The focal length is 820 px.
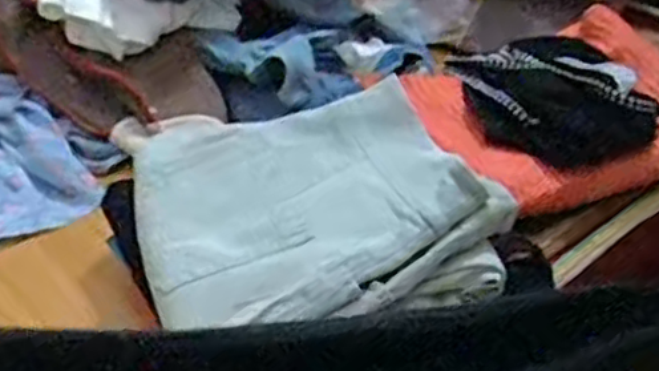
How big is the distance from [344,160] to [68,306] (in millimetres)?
265

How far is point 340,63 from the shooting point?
92.1 centimetres

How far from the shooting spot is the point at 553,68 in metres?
0.814

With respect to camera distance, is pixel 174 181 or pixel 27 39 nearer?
pixel 174 181

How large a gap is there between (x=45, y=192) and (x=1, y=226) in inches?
2.27

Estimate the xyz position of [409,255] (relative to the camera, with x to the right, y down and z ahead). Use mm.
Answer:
(54, 47, 548)

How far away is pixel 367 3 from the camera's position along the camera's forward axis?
41.33 inches

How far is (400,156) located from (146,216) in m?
0.203

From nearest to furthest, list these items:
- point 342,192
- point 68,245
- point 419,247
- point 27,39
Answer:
1. point 419,247
2. point 342,192
3. point 68,245
4. point 27,39

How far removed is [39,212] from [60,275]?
0.090 meters

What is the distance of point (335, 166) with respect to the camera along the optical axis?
0.656 meters

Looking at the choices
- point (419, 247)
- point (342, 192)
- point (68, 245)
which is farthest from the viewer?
point (68, 245)

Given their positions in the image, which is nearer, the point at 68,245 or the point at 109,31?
the point at 68,245

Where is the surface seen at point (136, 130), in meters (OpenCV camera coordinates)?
(-0.196, -0.054, 0.858)

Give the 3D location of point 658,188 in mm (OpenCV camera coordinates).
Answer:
(306, 2, 753)

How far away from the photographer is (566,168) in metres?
0.791

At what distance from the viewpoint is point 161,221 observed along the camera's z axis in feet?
2.078

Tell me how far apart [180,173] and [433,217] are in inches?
8.69

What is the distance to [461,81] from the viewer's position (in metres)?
0.858

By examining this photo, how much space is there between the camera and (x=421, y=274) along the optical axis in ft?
1.835

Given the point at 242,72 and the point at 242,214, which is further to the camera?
the point at 242,72

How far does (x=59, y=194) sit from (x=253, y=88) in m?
0.227

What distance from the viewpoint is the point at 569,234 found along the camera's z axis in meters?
0.738
